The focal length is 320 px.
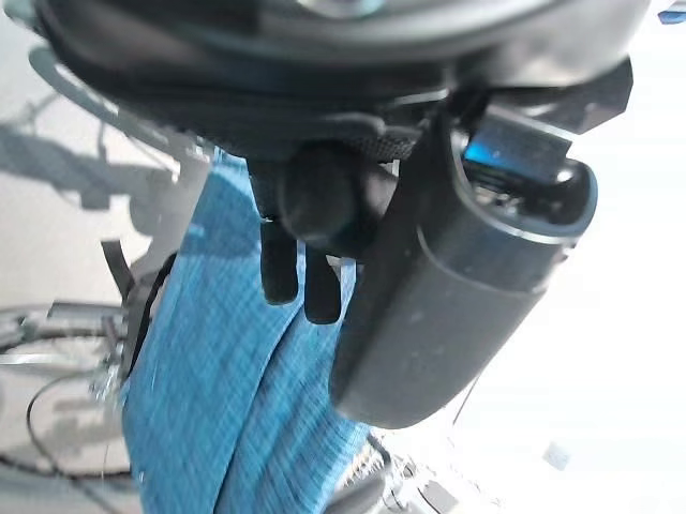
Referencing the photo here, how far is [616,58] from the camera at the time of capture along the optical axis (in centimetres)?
4.7

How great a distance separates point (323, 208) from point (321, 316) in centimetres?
7.3

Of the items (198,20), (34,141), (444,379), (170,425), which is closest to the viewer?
(198,20)

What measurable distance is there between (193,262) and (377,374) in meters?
0.390

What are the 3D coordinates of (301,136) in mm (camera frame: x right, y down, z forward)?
(-11, -25, 61)

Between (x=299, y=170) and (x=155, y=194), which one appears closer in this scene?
(x=299, y=170)

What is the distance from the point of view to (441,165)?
4.8 centimetres

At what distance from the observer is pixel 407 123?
5.5 cm

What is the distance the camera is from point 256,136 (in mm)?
60

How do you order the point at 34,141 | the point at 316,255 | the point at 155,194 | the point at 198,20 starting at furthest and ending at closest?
the point at 155,194, the point at 34,141, the point at 316,255, the point at 198,20

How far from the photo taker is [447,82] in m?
0.047

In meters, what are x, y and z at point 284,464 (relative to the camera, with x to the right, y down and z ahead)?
(-0.054, 0.139, 0.229)

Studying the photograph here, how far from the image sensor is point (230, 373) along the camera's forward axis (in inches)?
11.22

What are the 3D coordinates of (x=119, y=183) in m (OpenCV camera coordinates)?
(-0.500, -0.175, 0.672)

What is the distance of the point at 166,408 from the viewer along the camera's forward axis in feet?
1.184

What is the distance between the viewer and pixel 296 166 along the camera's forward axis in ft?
0.218

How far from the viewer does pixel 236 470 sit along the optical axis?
25.3 centimetres

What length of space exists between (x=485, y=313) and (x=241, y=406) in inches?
10.39

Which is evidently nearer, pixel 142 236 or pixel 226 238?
pixel 226 238

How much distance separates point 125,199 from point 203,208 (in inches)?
16.43

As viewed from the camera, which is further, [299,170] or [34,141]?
[34,141]

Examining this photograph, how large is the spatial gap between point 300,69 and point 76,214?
819mm

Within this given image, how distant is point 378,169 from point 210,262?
1.124 ft
